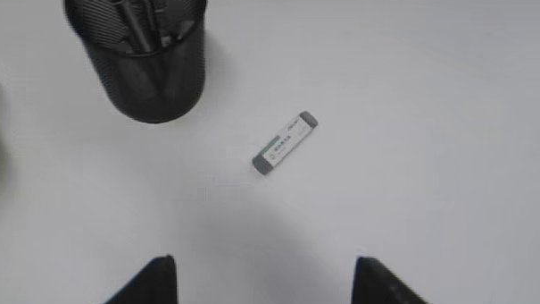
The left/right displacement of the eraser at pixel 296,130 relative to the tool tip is 2.5 cm right.
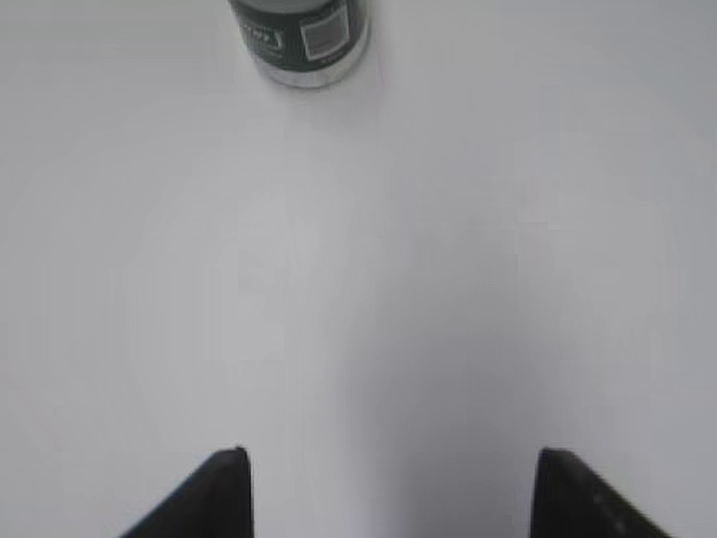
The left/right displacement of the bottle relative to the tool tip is 3.4 cm left.
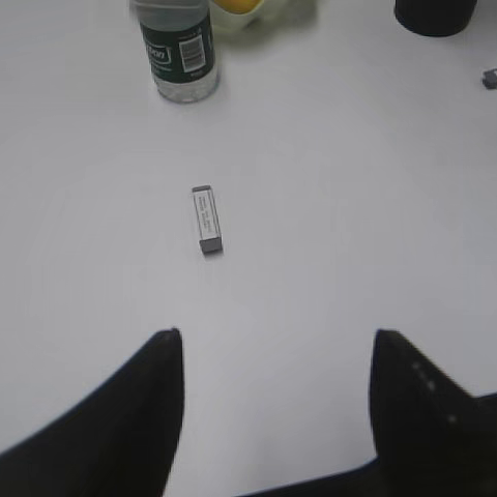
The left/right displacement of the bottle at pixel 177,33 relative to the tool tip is 7.4 cm left.
